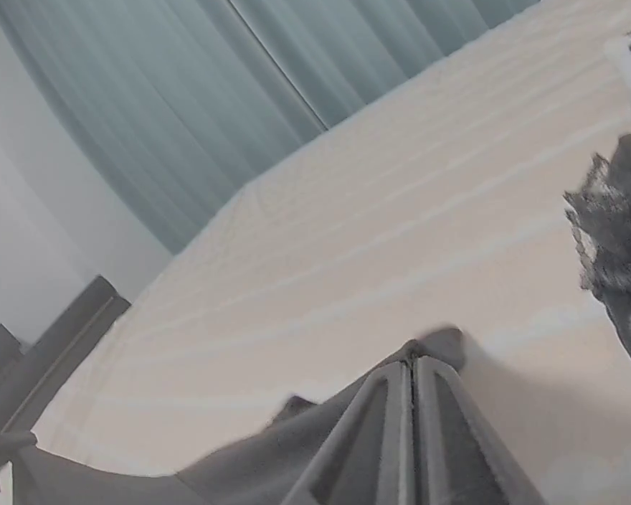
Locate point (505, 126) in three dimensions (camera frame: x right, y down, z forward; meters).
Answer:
(0.195, -0.127, 0.335)

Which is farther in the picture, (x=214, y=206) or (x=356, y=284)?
(x=214, y=206)

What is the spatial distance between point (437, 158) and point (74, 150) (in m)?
2.535

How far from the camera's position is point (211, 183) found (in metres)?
1.934

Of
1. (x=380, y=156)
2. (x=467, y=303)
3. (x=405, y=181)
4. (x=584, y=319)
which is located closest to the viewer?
(x=584, y=319)

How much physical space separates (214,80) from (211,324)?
1.338 metres

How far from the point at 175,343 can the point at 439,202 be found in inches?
17.56

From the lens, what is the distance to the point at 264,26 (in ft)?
4.186

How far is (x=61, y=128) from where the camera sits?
216.6cm

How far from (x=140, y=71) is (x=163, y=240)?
1.121 m

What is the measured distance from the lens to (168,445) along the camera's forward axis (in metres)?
0.345

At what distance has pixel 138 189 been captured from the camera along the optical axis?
2198 millimetres

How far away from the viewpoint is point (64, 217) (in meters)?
2.161

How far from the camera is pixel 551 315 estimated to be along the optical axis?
0.533ft

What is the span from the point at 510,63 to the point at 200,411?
0.615 m

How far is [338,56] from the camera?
124.6 cm

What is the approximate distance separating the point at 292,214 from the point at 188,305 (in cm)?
24.6

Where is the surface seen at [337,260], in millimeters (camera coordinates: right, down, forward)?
(22, 9, 390)

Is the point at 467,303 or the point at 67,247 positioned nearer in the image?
the point at 467,303

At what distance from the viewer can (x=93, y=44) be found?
5.446 ft

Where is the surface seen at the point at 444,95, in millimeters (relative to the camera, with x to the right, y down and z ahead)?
(223, -274, 586)

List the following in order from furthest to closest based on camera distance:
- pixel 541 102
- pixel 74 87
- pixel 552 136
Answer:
pixel 74 87 → pixel 541 102 → pixel 552 136

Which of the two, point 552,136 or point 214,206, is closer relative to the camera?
point 552,136
